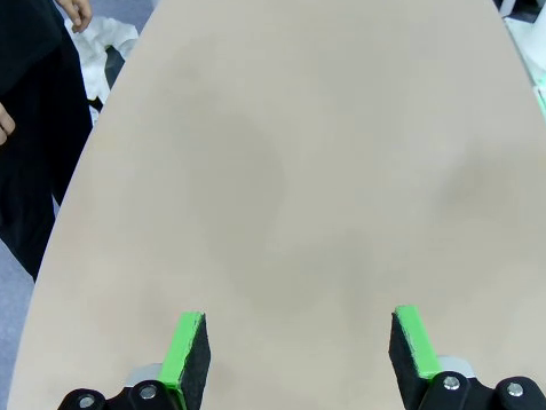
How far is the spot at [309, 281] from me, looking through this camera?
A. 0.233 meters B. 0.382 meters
B.
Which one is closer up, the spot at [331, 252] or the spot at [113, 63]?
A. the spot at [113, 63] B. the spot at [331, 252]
B.
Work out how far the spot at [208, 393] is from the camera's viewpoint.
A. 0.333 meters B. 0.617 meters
A.
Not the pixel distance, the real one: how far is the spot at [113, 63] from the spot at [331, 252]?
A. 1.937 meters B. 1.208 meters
B.
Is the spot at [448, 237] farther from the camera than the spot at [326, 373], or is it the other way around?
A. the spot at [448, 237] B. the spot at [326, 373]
A.
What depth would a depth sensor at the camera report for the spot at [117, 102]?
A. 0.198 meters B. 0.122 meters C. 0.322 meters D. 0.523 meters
D.
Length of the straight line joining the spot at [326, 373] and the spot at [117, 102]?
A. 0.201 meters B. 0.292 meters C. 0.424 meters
C.
